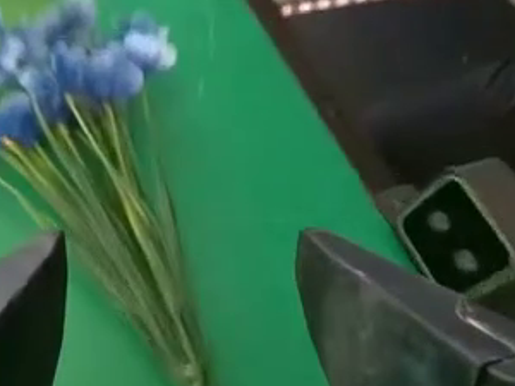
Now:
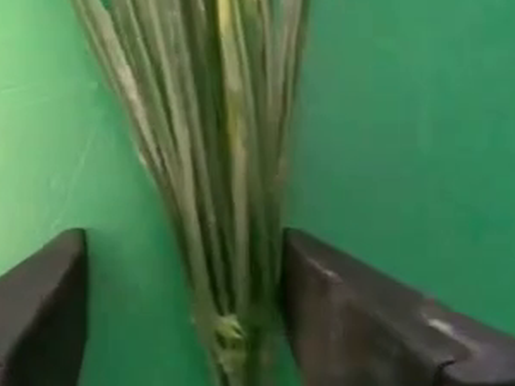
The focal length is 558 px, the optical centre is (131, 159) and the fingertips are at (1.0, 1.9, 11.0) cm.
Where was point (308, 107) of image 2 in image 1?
[197, 279]
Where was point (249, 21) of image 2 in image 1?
[149, 229]
